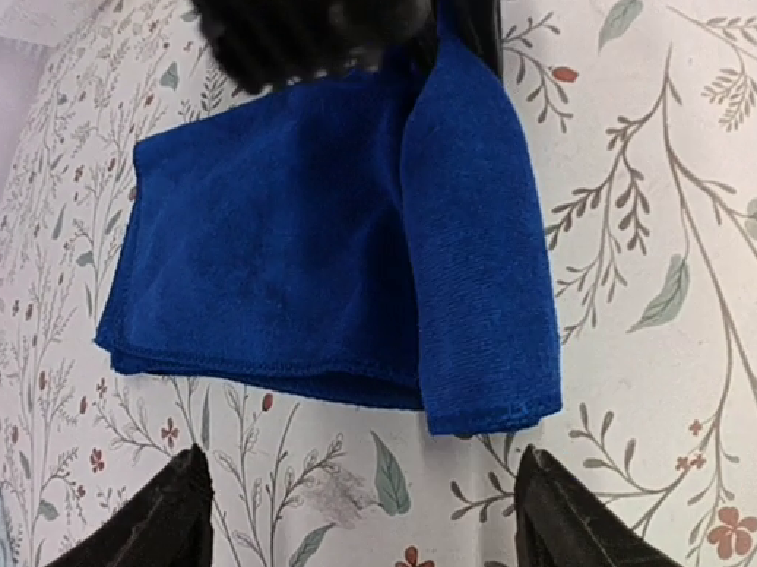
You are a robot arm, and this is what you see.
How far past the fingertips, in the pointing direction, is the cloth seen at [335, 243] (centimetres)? 10.6cm
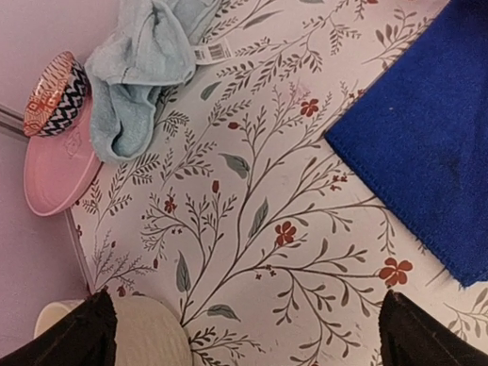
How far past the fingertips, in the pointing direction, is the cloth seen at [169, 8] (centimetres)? 26.3cm
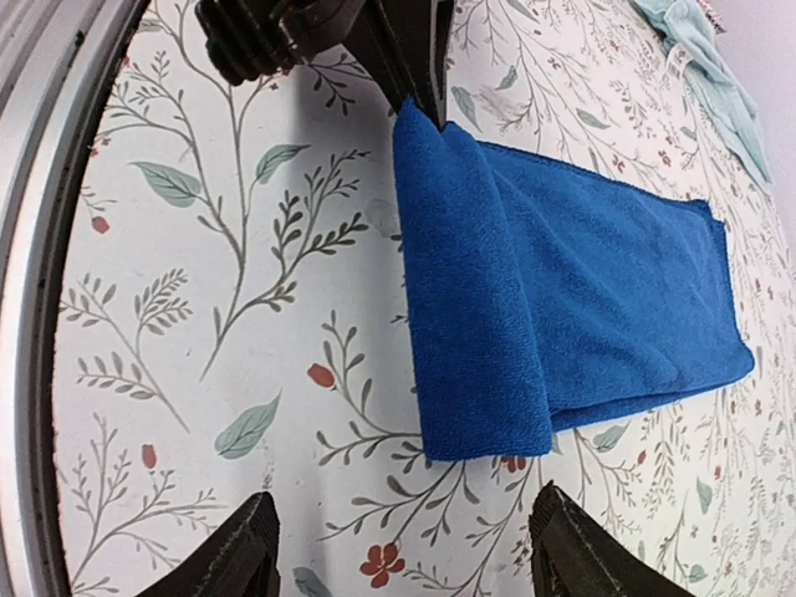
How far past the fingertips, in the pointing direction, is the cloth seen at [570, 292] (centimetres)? 11.2cm
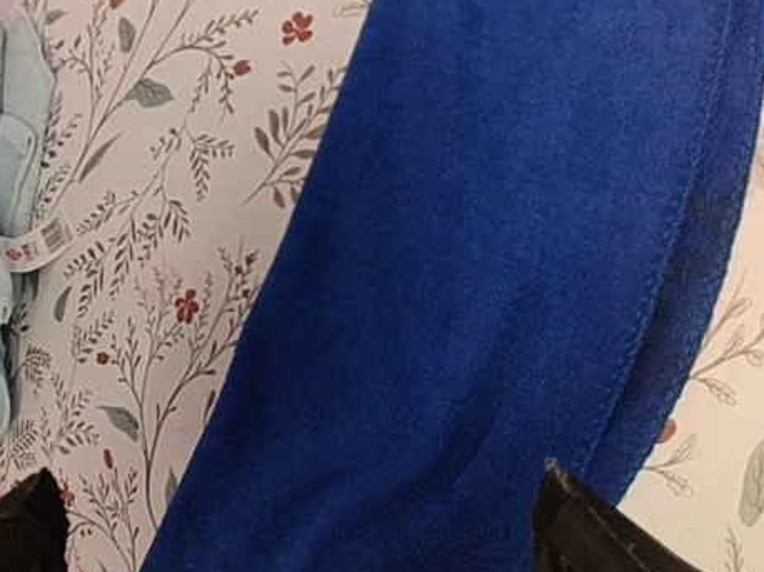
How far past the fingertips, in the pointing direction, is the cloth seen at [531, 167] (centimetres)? 9.4cm
